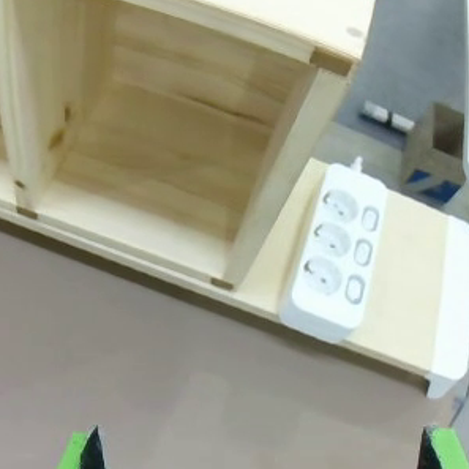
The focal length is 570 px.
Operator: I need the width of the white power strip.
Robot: roughly 70 mm
